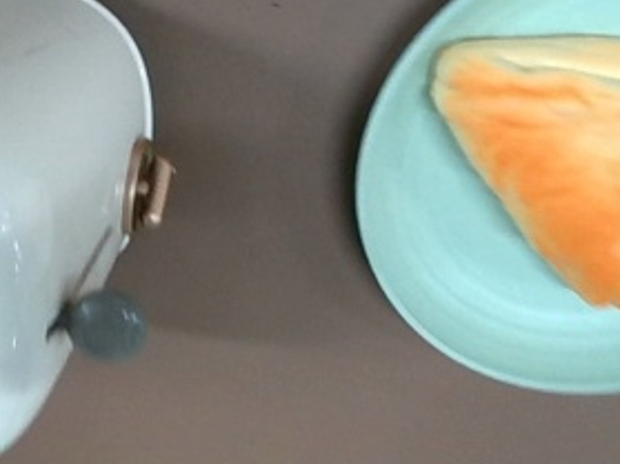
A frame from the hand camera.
What's the depth to the point at (345,9)? 13.7 inches.
Would the point at (445,112) be farther from the viewpoint than the small dark grey lever button at pixel (105,325)? Yes.
I'm checking: the point at (32,440) further than 45 inches from the camera? No.
Work out how far the point at (365,12) is from the camera's viewpoint. 13.7 inches.
What is the distance between the camera and the point at (247,427)? 17.7 inches.
does the point at (412,234) sit further than 10 inches away from the lens Yes.
Where along the depth axis is the point at (474,398), counting from the camera? 17.1 inches.
